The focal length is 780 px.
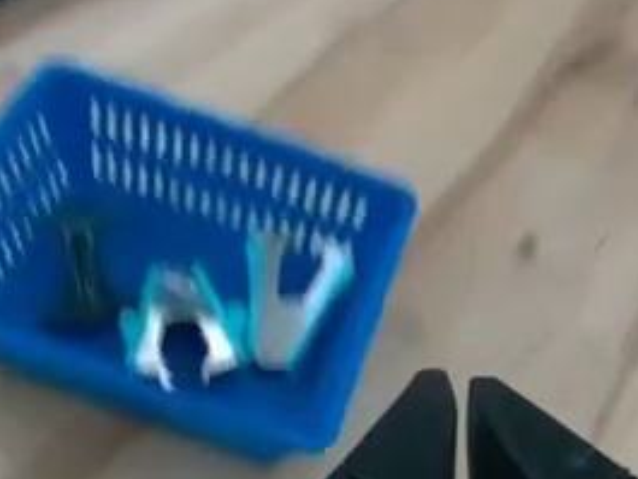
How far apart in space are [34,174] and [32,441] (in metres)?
0.10

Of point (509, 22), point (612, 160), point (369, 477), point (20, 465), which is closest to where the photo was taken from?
point (369, 477)

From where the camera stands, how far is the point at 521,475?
0.07 meters

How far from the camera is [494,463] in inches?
3.27

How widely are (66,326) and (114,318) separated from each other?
0.02 meters

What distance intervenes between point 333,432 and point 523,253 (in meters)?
0.16

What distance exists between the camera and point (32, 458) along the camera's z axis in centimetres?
30.0

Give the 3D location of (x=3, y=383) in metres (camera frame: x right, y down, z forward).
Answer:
(-0.123, 0.057, 0.315)

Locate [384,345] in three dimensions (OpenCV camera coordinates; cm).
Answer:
(2.9, 4.7, 34.3)

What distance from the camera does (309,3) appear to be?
1.496 ft

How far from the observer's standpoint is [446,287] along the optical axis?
0.36 meters

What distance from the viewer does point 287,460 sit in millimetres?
308

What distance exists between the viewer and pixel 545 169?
1.345 ft

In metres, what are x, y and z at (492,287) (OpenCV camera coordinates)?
(0.083, 0.023, 0.364)

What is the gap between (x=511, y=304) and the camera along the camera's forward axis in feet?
1.18

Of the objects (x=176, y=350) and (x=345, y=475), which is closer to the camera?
(x=345, y=475)

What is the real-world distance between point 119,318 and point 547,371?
0.19 m

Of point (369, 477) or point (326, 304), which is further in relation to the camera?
point (326, 304)

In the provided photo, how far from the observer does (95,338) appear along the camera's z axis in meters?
0.33

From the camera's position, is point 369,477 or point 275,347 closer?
point 369,477

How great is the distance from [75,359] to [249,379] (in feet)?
0.27

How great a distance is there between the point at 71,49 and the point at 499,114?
0.23 meters

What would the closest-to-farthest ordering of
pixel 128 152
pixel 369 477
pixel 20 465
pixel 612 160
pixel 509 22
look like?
pixel 369 477
pixel 20 465
pixel 128 152
pixel 612 160
pixel 509 22
